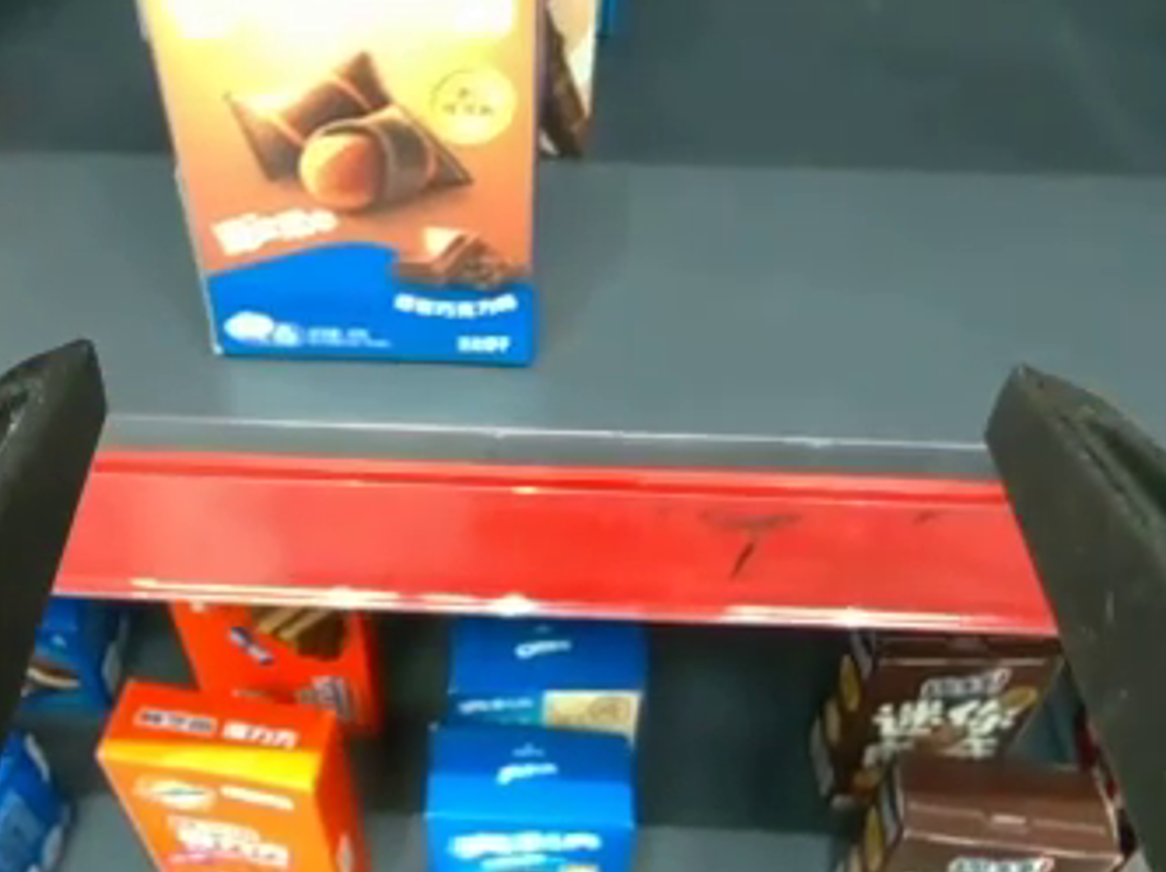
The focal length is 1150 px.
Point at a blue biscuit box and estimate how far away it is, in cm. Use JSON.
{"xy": [530, 789], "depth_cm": 55.6}
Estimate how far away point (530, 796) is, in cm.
55.3
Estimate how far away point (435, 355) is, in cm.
31.8
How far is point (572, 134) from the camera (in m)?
0.382
